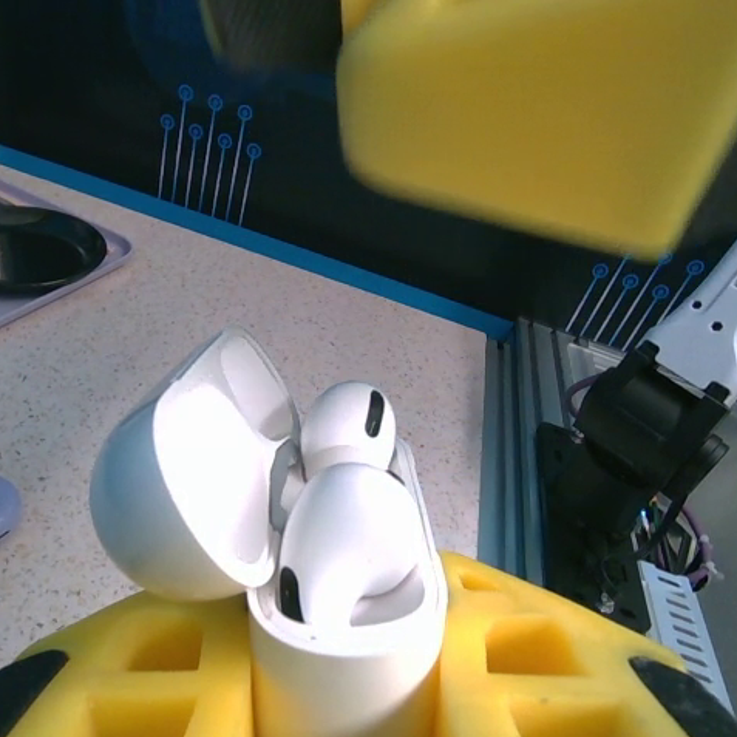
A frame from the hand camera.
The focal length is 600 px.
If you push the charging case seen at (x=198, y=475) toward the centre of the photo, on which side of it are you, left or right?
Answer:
left
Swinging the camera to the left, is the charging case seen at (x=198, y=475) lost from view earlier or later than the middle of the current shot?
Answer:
later
